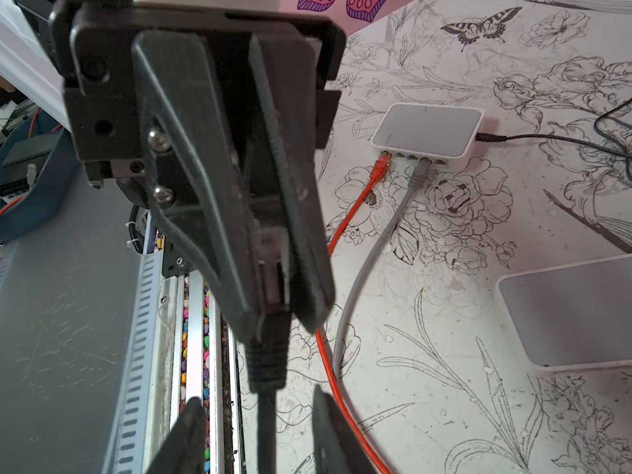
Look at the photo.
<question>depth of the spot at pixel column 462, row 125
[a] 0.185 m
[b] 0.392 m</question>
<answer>b</answer>
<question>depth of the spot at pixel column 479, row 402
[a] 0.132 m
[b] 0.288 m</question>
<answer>b</answer>
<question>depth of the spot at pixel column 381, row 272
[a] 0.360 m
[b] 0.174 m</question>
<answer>a</answer>
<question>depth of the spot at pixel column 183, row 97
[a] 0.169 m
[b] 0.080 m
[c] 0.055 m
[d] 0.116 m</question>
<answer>b</answer>
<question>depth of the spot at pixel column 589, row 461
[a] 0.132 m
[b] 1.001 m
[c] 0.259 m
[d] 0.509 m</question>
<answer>c</answer>
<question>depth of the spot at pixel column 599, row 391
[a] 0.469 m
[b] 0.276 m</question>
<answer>b</answer>
